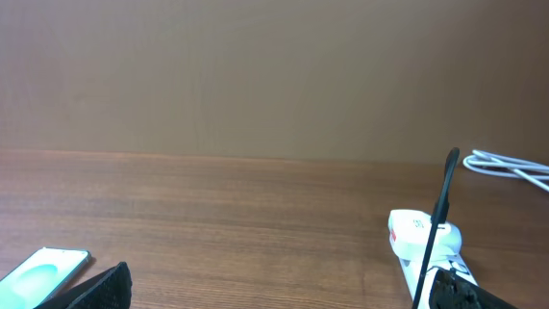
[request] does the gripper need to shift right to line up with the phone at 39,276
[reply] no
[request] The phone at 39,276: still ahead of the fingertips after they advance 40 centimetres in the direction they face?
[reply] no
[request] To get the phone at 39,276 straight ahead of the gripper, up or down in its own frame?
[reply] down
